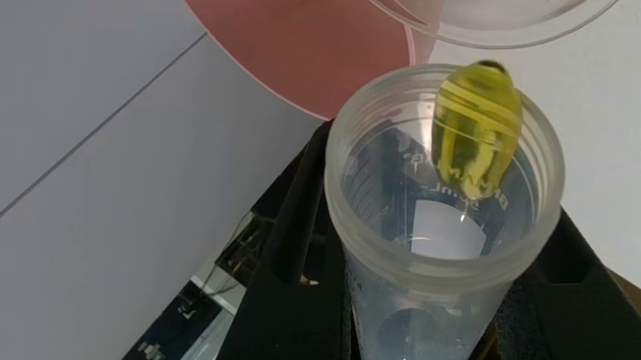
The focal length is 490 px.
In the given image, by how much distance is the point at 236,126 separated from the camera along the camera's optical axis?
56.8cm

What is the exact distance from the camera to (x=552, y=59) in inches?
9.13

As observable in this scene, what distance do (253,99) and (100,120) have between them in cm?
20.5

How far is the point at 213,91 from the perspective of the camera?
48.8 centimetres

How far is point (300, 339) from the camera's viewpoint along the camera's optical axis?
0.072m

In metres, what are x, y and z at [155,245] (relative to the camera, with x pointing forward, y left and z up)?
(0.565, 0.180, -0.071)

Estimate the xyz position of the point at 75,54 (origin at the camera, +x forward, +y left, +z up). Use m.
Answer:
(0.327, 0.157, 0.081)

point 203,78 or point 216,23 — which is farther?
point 203,78

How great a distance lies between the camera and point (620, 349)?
65 millimetres

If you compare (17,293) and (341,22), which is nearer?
(341,22)

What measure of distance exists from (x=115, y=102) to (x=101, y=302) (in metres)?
0.248

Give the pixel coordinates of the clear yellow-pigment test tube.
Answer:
[441, 215]

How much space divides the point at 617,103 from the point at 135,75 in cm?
33.0

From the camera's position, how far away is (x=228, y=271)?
2.318 metres

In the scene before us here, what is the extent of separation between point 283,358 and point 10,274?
40.4 centimetres

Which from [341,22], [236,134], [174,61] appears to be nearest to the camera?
[341,22]

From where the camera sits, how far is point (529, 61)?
0.244 meters

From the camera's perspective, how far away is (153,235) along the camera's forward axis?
548 mm
